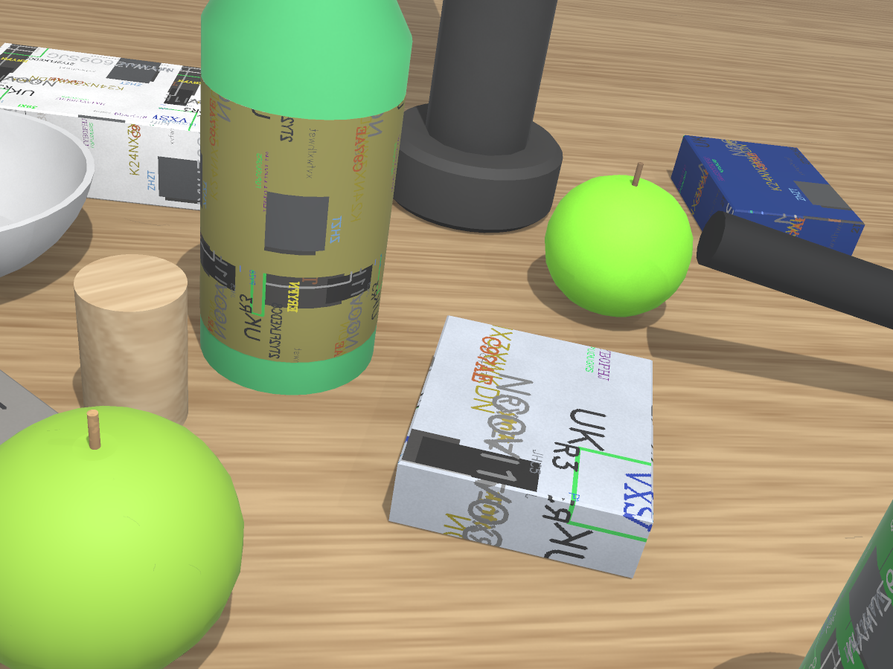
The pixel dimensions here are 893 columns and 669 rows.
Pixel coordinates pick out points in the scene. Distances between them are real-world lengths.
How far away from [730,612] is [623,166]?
0.34 metres

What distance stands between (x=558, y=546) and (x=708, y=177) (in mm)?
282

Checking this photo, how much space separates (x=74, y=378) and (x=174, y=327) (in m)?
0.06

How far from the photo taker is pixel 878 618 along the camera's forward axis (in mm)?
176

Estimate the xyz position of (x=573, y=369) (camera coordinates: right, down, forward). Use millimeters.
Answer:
(46, 13, 349)

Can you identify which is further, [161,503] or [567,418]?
[567,418]

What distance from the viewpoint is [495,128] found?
467mm

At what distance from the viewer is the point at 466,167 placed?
1.514 feet

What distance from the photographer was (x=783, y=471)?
1.182 ft

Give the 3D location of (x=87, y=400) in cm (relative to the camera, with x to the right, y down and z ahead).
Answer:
(-11.8, 2.2, 31.8)

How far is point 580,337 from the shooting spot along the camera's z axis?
0.42 meters

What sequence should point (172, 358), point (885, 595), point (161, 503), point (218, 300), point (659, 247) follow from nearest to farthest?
point (885, 595), point (161, 503), point (172, 358), point (218, 300), point (659, 247)

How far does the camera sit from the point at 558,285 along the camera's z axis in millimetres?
424

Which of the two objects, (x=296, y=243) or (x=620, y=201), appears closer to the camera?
(x=296, y=243)

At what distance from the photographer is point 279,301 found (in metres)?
0.33

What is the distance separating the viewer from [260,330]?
339mm

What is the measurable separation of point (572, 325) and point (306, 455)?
14.6cm
